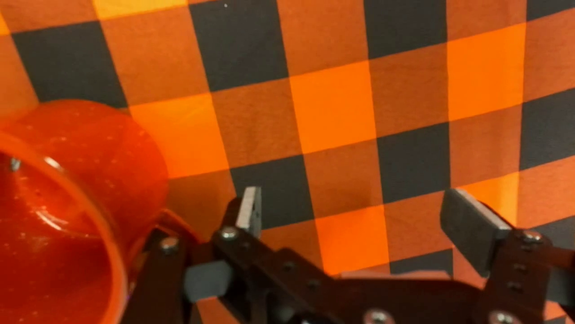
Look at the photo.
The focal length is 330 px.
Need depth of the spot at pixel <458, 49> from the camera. 0.164 metres
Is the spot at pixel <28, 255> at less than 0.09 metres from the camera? no
